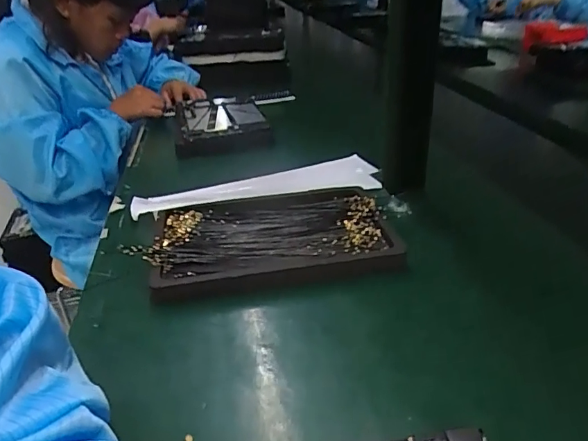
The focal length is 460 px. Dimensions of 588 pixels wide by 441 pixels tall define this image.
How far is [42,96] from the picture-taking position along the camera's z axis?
2.630 feet

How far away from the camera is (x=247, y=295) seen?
1.411ft

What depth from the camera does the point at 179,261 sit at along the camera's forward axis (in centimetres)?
45.7

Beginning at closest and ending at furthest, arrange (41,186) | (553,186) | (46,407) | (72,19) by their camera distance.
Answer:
(46,407) → (553,186) → (41,186) → (72,19)

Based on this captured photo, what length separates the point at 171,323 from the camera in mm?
403

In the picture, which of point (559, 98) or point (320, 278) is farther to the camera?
point (559, 98)

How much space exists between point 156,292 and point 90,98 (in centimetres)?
59.0

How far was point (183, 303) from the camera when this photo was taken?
42.0 cm

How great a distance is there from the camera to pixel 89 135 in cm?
84.7

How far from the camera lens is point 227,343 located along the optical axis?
0.383 m

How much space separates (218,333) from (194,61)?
728 mm

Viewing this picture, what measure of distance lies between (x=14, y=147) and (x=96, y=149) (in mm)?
130

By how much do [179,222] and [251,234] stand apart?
0.273 feet

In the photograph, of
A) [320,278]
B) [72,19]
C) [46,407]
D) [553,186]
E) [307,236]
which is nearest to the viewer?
[46,407]

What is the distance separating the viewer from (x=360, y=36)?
1287 mm

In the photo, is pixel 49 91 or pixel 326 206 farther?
pixel 49 91

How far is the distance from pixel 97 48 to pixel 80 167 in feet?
0.891

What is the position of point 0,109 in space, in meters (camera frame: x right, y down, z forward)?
(-0.496, -0.187, 0.784)

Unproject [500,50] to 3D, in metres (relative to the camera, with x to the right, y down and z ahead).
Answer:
(0.467, -0.385, 1.049)

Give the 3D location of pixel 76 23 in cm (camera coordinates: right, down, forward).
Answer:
(-42.5, -38.6, 90.7)

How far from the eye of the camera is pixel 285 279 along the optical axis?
17.08 inches

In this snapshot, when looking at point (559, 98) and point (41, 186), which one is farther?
point (559, 98)

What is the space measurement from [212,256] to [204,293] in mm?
54
